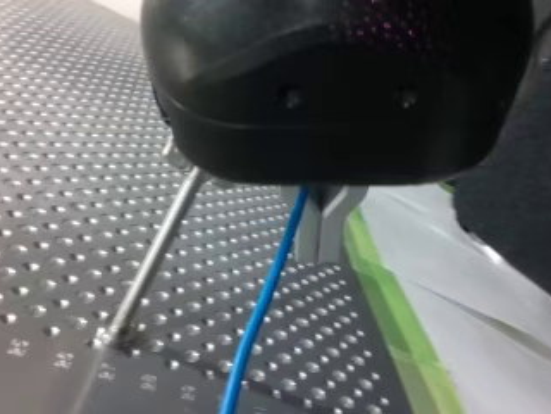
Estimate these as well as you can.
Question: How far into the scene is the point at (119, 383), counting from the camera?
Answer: 9.5 inches.

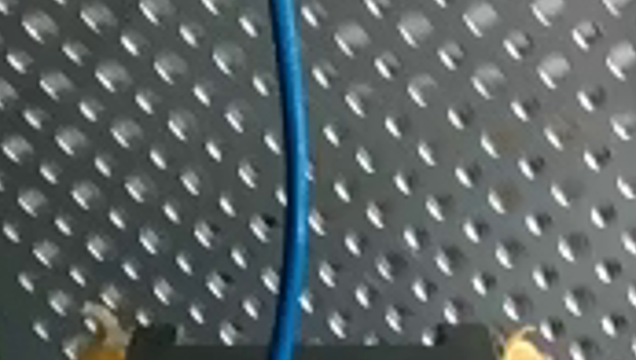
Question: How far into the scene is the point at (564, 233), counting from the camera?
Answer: 14.2 inches.

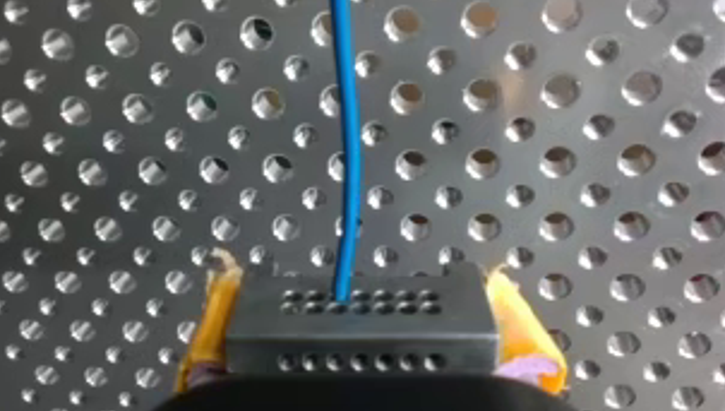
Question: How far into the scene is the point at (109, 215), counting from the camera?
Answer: 9.1 inches.

